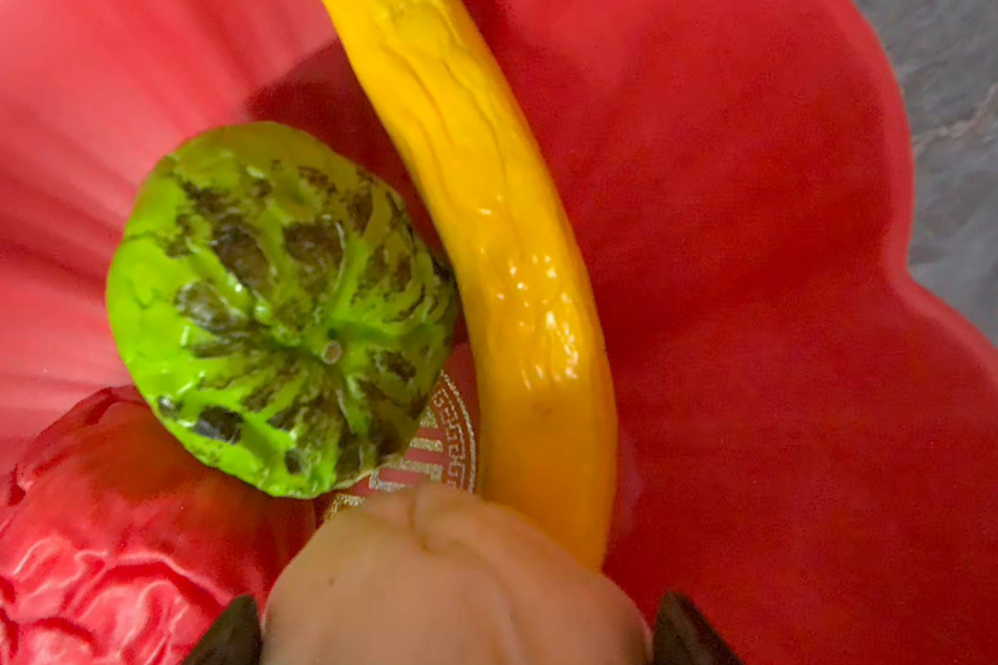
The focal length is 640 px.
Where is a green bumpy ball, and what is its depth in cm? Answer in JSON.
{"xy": [279, 311], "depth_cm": 10.4}
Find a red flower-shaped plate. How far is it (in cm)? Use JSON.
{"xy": [778, 193], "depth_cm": 11.6}
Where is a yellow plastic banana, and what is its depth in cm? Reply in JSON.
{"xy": [477, 165], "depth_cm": 11.8}
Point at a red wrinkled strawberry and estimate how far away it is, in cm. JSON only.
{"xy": [86, 584], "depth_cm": 11.4}
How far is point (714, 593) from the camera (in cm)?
13.2
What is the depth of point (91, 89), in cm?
15.9
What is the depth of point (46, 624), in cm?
11.5
